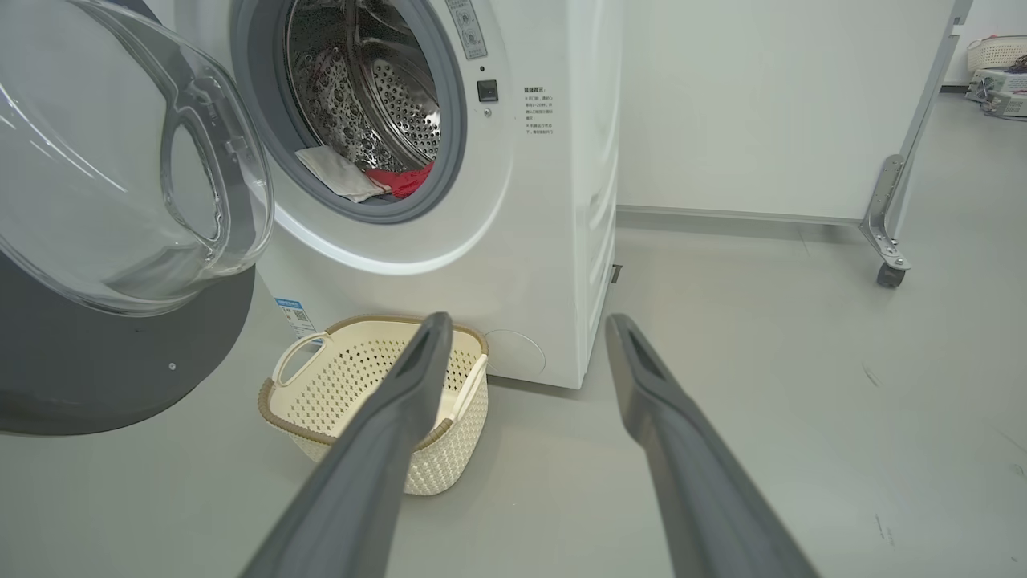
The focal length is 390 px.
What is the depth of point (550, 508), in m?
0.486
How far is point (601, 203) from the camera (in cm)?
61.6
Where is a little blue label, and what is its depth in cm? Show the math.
Pixel: (293, 313)
Edge pixels: (286, 298), (307, 334)
Span in pixels = √((307 − 286)² + (334 − 298)²) = 42 px
Actual span ≈ 7.7 cm
Distance from the camera = focal length × actual span ÷ span in pixels = 390 × 7.7 ÷ 42 = 71.5 cm
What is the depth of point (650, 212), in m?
0.989
